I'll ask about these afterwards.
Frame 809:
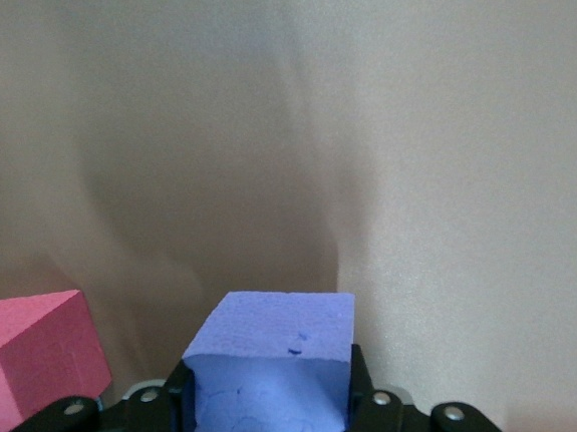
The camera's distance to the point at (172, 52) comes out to 7.3 inches.
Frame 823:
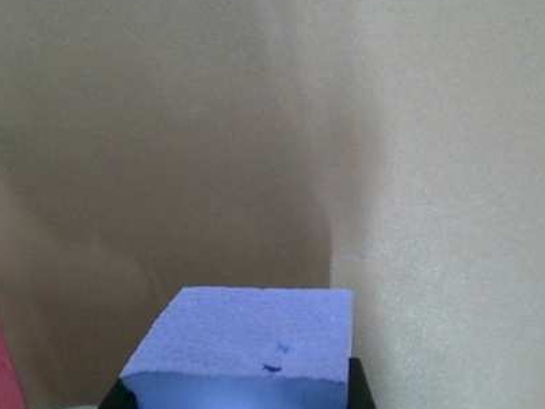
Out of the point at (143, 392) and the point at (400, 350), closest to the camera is the point at (143, 392).
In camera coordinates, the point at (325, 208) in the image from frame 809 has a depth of 7.7 inches.
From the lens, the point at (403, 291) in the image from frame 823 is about 8.1 inches away.
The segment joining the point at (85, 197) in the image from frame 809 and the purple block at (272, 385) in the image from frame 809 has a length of 5.7 inches.
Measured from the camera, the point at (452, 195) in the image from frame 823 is 7.6 inches away.
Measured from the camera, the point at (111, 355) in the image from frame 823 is 8.7 inches away.
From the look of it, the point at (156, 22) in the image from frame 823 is 7.3 inches from the camera.
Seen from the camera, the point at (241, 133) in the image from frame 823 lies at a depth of 7.6 inches.
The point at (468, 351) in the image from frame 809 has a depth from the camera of 8.1 inches.
